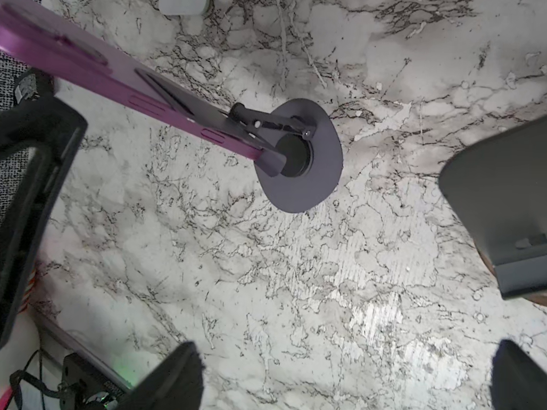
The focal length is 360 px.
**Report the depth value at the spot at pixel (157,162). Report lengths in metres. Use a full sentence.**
The depth of the spot at pixel (157,162) is 0.404 m.

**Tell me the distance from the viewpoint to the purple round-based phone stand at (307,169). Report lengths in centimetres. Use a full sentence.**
The purple round-based phone stand at (307,169) appears at a camera distance of 28.6 cm.

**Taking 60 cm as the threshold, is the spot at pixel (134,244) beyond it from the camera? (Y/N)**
N

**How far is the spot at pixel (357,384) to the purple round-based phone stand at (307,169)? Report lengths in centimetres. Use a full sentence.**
Taking depth into account, the spot at pixel (357,384) and the purple round-based phone stand at (307,169) are 15.8 cm apart.

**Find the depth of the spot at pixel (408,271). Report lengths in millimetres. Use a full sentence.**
Relative to the camera, the spot at pixel (408,271) sits at a depth of 244 mm.

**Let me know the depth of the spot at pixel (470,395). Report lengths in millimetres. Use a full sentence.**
In camera coordinates, the spot at pixel (470,395) has a depth of 225 mm.

